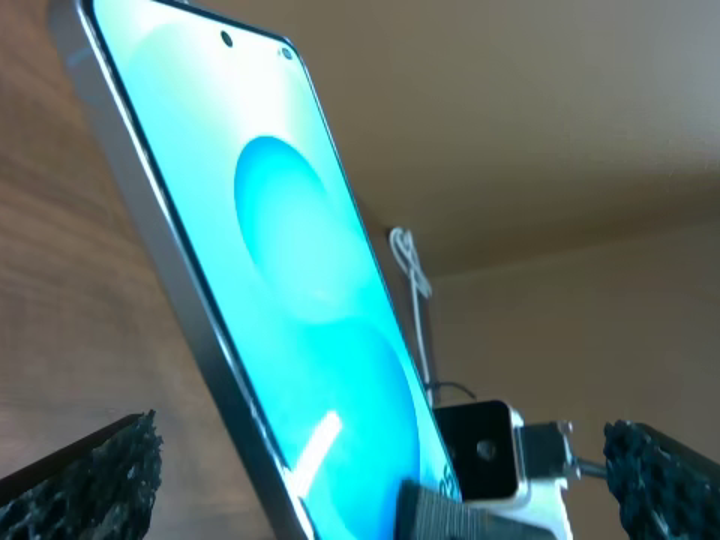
Does the phone near (303, 285) appear on the left or right relative to the tool tip? Answer: left
Camera distance of the phone near (303, 285)? Give it in cm. Digits only. Answer: 10.5
